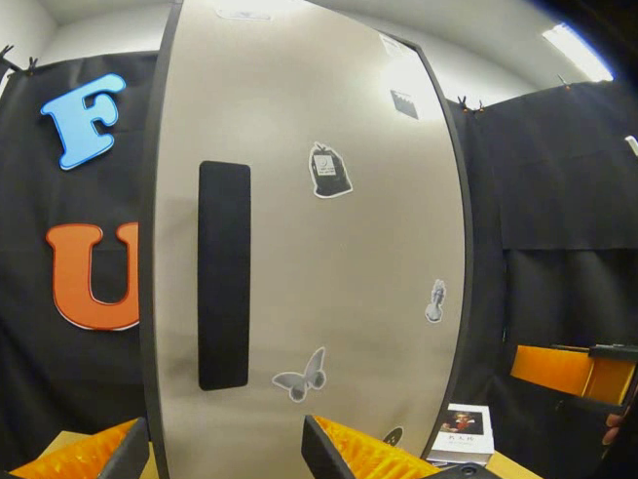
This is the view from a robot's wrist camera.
[request] Between the surface at (121, 141) and the surface at (84, 284), which is at greater depth?
[reply] The surface at (121, 141)
[request] Between the surface at (55, 282) and the surface at (101, 146), which is at greater depth?
[reply] The surface at (101, 146)
[request] Give the depth of the surface at (48, 173) relative to the camera. [cm]
[reply] 56.1 cm
[request] Tell me how far into the scene the surface at (82, 385) sits, measured from the camera. [cm]
[reply] 50.6 cm
[request] the depth at the surface at (31, 373)? [cm]
[reply] 45.6 cm
[request] For the log: distance between the surface at (84, 284) and the surface at (31, 373)? [cm]
[reply] 33.0 cm
